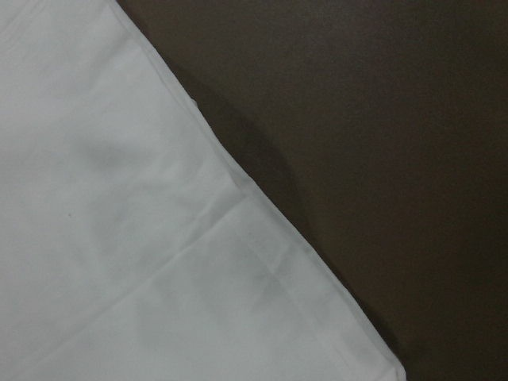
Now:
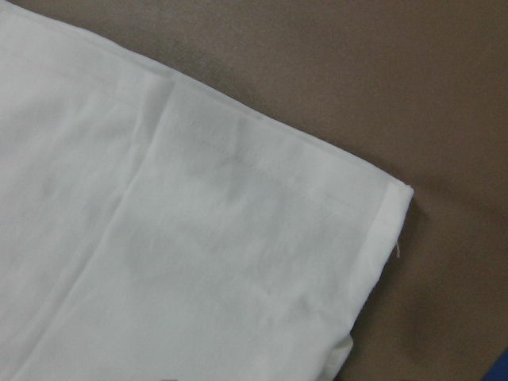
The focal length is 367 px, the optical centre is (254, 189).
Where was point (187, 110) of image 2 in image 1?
[249, 219]
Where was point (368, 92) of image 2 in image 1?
[408, 277]
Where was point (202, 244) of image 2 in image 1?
[223, 333]
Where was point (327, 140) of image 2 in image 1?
[356, 300]
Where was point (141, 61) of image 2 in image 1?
[226, 159]
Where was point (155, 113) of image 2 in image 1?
[222, 209]
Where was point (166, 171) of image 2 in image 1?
[215, 260]
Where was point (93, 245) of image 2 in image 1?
[141, 289]
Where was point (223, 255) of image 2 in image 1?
[236, 351]
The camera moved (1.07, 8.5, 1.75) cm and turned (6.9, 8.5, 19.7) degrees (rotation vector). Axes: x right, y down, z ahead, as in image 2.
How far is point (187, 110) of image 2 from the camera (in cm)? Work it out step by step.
In image 1: (249, 219)
Lens distortion: small
Without the rotation = (249, 219) rotated by (-6.9, -8.5, -19.7) degrees = (213, 273)
Parallax in y = 273 - 110 = 163 px
Pixels from centre = 273 - 189 = 84 px
Depth = (focal length × move down - pixels from centre × move ahead) / parallax = (367 × 8.5 - 84 × 1.75) / 163 = (3119.5 - 147) / 163 = 2972.5 / 163 = 18.2 cm
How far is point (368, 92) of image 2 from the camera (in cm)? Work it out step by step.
In image 1: (408, 277)
Lens distortion: small
Without the rotation = (408, 277) rotated by (-6.9, -8.5, -19.7) degrees = (378, 271)
Parallax in y = 271 - 92 = 179 px
Pixels from centre = 271 - 189 = 82 px
Depth = (focal length × move down - pixels from centre × move ahead) / parallax = (367 × 8.5 - 82 × 1.75) / 179 = (3119.5 - 143.5) / 179 = 2976 / 179 = 16.6 cm
